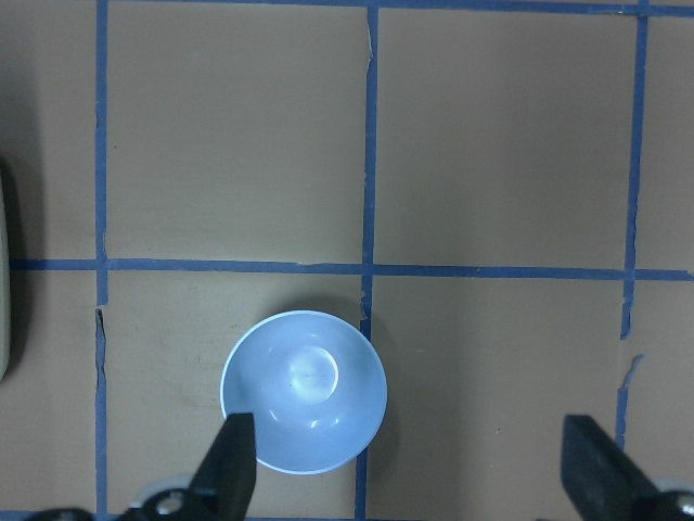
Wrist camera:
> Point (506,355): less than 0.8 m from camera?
Yes
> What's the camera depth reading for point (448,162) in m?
0.454
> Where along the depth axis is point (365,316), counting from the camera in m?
0.463
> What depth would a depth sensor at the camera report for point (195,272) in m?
0.459
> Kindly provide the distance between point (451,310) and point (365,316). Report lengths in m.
0.079
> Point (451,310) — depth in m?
0.462
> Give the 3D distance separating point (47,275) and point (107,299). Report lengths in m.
0.059
